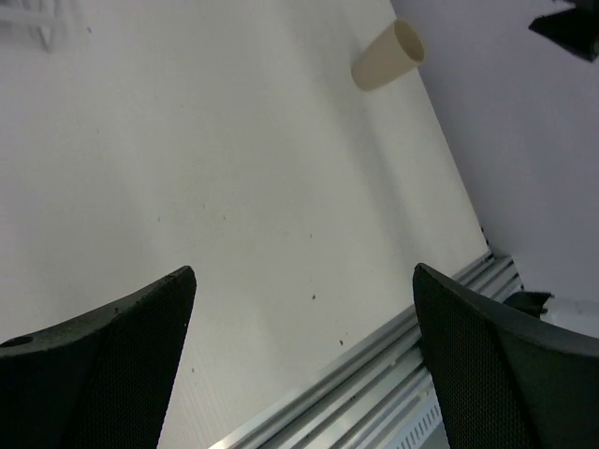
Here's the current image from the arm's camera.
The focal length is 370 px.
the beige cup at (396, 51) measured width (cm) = 6.7
